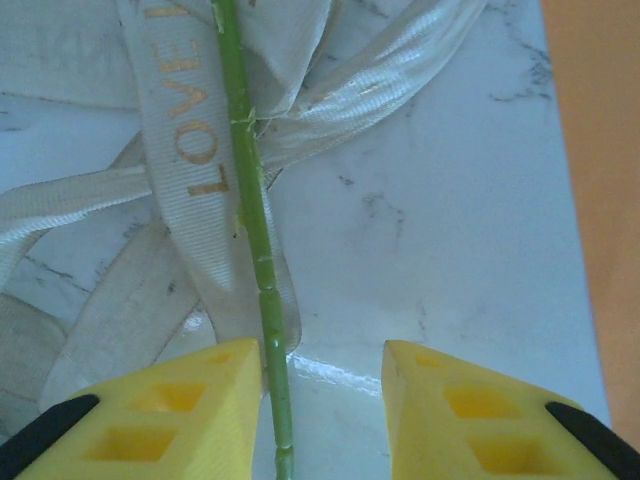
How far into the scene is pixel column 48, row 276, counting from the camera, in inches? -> That's 4.2 inches.
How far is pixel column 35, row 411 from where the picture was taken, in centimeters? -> 11.8 centimeters from the camera.
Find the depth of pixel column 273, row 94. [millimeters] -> 91 millimeters, roughly.
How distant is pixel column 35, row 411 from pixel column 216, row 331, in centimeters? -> The distance is about 6.5 centimeters.
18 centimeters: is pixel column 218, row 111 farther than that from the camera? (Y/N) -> N
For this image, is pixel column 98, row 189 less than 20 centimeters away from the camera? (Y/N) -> Y
